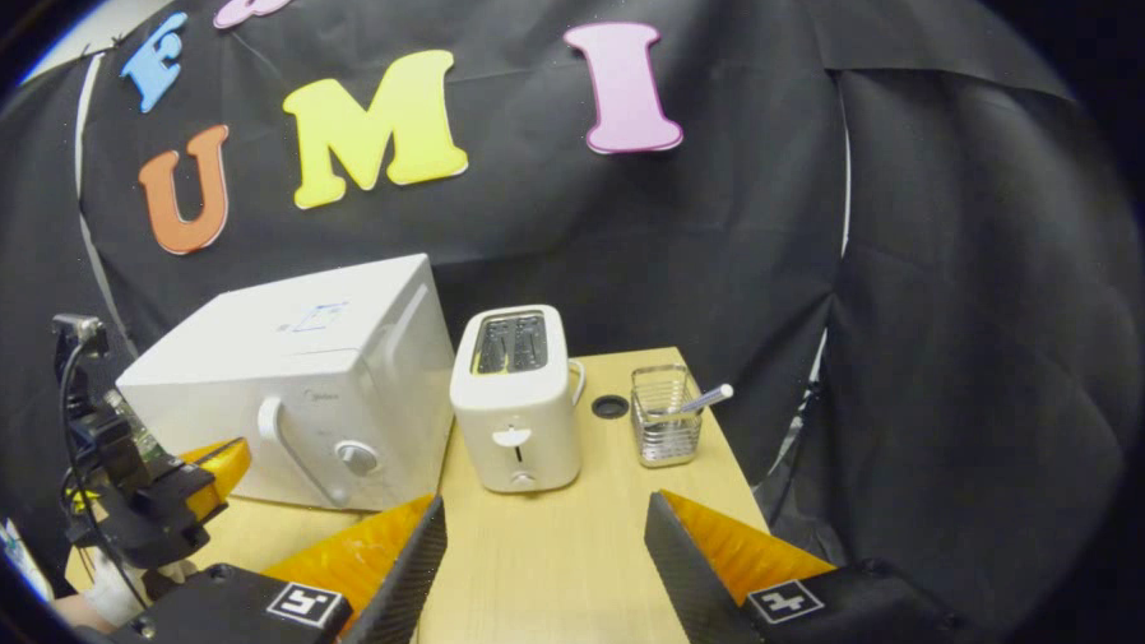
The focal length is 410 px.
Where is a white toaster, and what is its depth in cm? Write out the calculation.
Pixel: (510, 367)
Endpoints: (453, 409), (571, 392)
Size in pixels = sqrt((571 - 453)**2 + (409 - 392)**2) = 119 px
Actual size ~ 11.8 cm
Depth = focal length * actual size / size in pixels = 410 * 11.8 / 119 = 40.7 cm
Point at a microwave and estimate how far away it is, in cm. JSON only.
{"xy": [301, 367], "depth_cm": 31.2}
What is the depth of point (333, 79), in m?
0.550
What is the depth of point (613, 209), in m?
0.660
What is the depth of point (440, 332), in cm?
57.0
